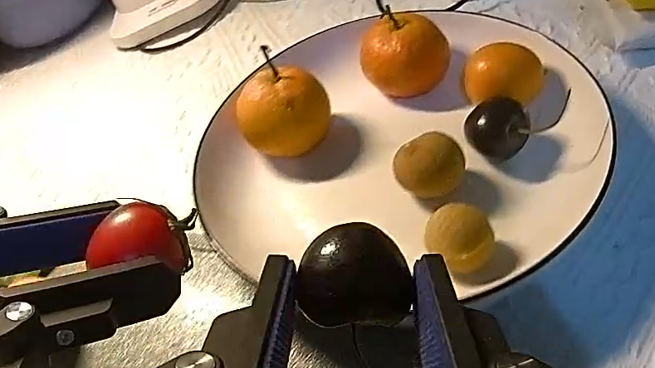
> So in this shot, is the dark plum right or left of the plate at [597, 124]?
left
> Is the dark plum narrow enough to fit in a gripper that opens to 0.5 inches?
no
